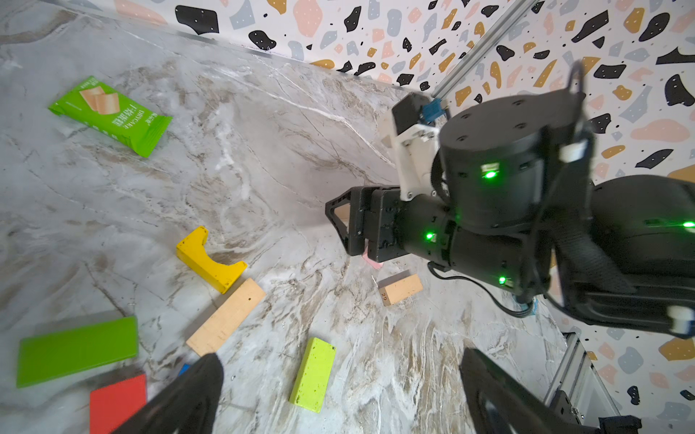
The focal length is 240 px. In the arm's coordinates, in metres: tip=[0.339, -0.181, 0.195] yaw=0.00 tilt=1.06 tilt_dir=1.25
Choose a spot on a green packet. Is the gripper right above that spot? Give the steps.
Green packet: pixel (92, 103)
Spot straight below the gripper: (243, 373)
Error right in the image: about -0.188 m
Error up in the image: about 0.221 m
Image right, in the arm's axes = (cos(yaw), sin(yaw)) = (cos(0.00), sin(0.00)) = (1.000, 0.000)
Image up, in the arm's axes = (-sin(yaw), cos(yaw)) = (0.000, 1.000)
Move = error right * image right + error up * image up = -0.188 * (1.000, 0.000) + 0.221 * (0.000, 1.000) = (-0.188, 0.221) m
New position = tip + move = (0.339, -0.181) + (-0.188, 0.221) = (0.151, 0.040) m
Length of the move = sqrt((-0.188)^2 + 0.221^2) = 0.290 m
Lined up (within 0.02 m)? 0.290 >= 0.02, so no
